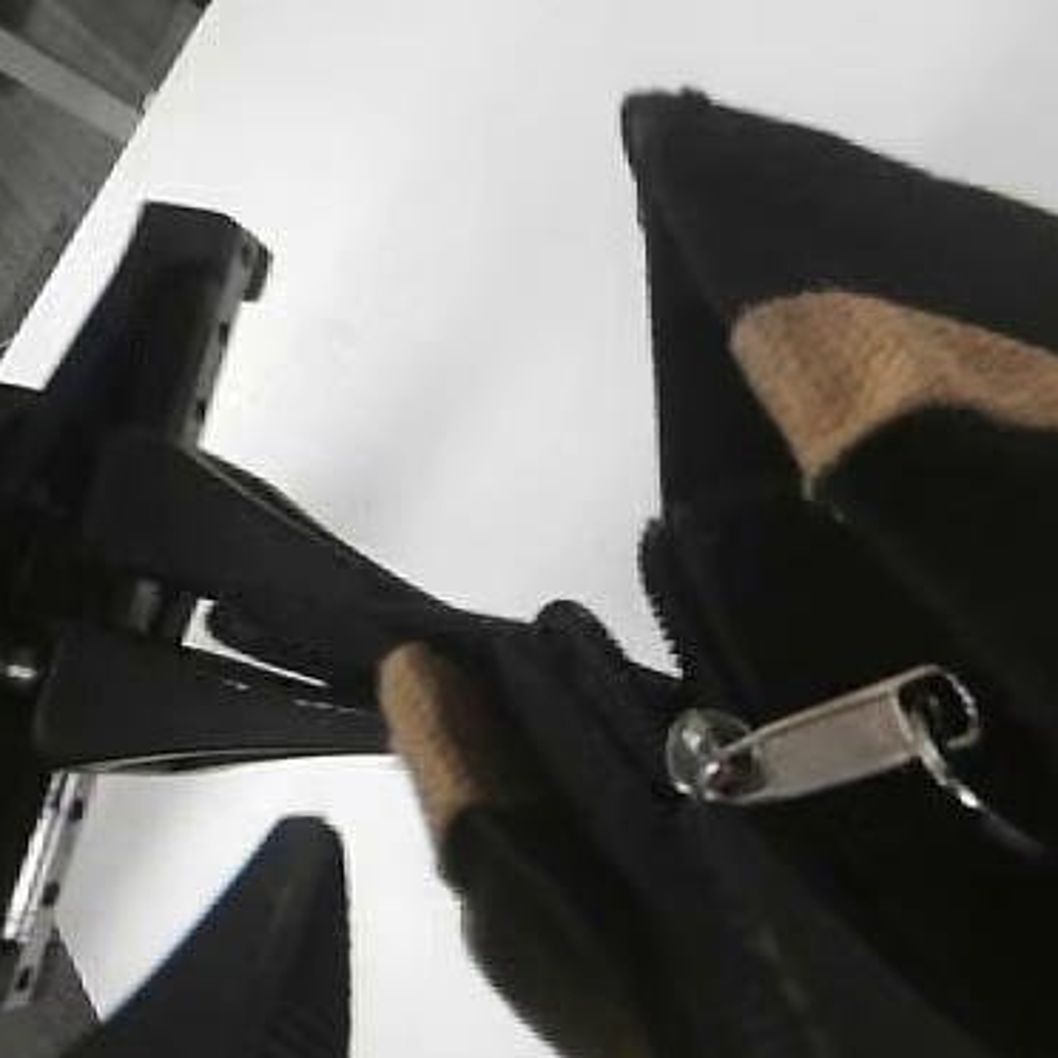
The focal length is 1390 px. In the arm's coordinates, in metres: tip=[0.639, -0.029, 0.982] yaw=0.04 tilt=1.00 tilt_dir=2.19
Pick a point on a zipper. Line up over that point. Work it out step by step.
Zipper: at (814, 746)
Spot straight below the gripper: (626, 944)
Gap right in the image ≈ 0.021 m
Gap up in the image ≈ 0.016 m
Image right, in the arm's axes = (cos(yaw), sin(yaw)) = (cos(0.04), sin(0.04)) = (0.999, 0.040)
Image up, in the arm's axes = (-sin(yaw), cos(yaw)) = (-0.040, 0.999)
Move = gap right × image right + gap up × image up = 0.021 × (0.999, 0.040) + 0.016 × (-0.040, 0.999) = (0.020, 0.017) m
Target = tip + move = (0.639, -0.029) + (0.020, 0.017) = (0.659, -0.012) m
Length of the move = √(0.020² + 0.017²) = 0.026 m
Lined up to begin with (within 0.02 m)? 0.026 ≥ 0.02, so no
